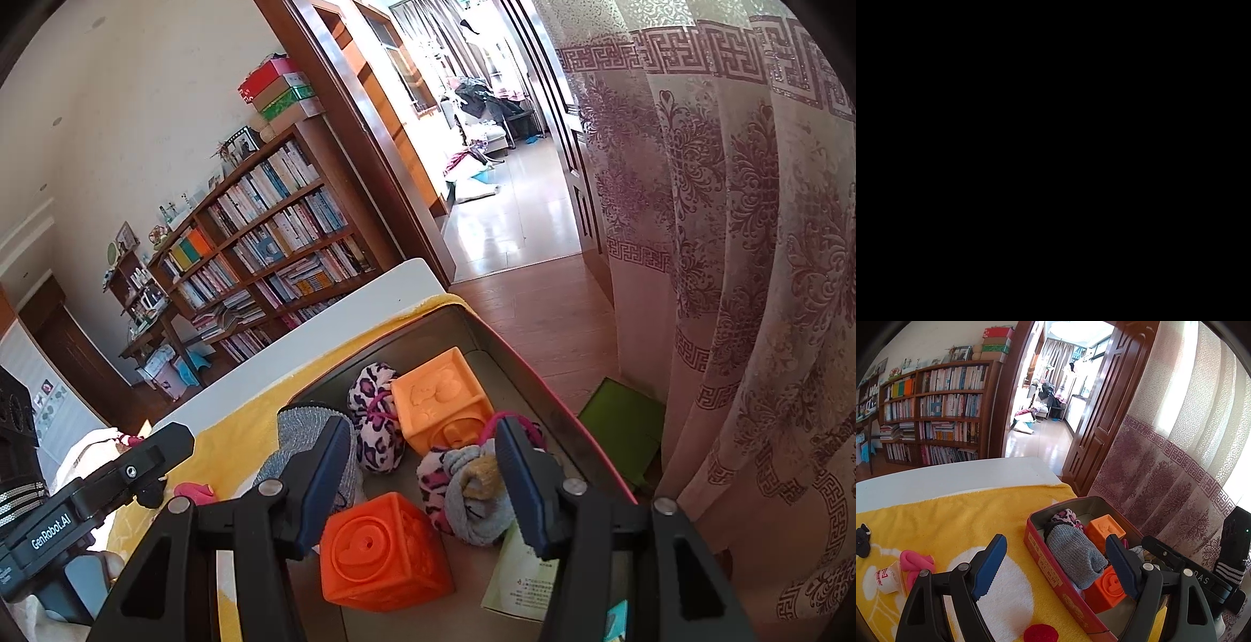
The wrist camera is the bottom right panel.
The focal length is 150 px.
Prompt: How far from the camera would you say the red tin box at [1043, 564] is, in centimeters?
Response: roughly 20.5 centimetres

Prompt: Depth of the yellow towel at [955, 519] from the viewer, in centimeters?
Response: roughly 24.3 centimetres

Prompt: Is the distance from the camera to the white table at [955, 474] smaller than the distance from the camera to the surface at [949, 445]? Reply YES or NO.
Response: YES

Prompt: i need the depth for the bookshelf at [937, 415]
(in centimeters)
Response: roughly 94.4 centimetres

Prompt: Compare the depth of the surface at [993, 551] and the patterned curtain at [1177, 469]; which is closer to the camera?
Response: the surface at [993, 551]

